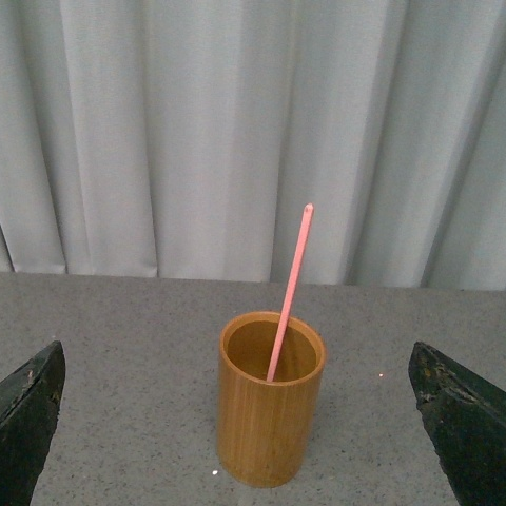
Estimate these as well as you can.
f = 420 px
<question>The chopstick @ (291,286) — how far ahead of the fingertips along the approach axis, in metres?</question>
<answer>0.209 m</answer>
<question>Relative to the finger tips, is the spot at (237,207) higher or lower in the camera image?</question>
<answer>higher</answer>
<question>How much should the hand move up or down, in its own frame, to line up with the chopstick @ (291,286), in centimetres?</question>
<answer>12.1 cm down</answer>
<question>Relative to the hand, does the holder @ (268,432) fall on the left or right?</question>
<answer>right</answer>
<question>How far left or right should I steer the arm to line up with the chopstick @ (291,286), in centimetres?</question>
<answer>7.1 cm to the right</answer>
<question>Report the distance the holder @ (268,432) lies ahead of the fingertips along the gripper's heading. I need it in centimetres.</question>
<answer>13.5 cm</answer>
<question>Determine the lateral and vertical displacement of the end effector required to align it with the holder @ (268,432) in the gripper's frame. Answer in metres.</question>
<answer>0.049 m to the right / 0.207 m down</answer>
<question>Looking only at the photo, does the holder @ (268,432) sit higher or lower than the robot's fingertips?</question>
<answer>lower</answer>
